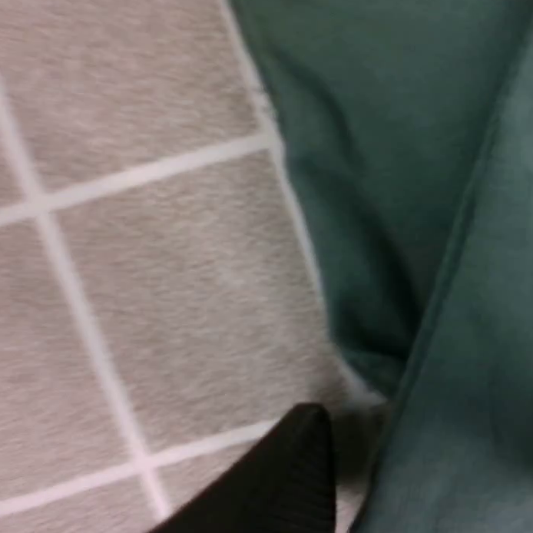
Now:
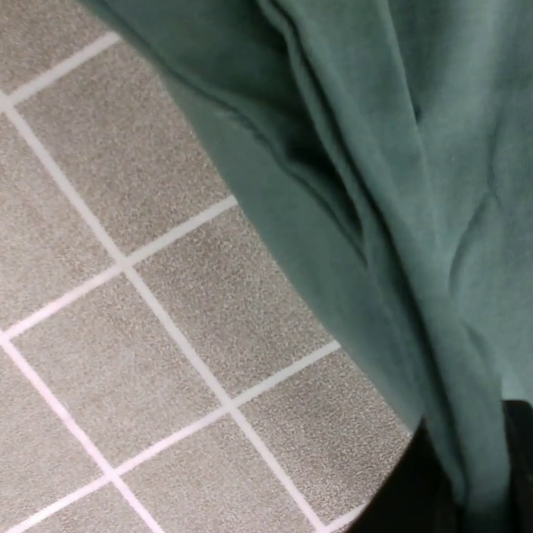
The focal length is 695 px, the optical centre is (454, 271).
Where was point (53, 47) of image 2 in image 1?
out of view
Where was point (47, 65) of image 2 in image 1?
out of view
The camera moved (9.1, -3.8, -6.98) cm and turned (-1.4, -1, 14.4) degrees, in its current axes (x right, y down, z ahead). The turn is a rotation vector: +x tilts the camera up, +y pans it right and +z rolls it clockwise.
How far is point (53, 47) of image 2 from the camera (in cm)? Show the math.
Same point in image 1: out of view, so can't triangulate
Depth: about 17.3 cm
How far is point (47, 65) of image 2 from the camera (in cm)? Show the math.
Same point in image 1: out of view, so can't triangulate
Depth: about 17.4 cm
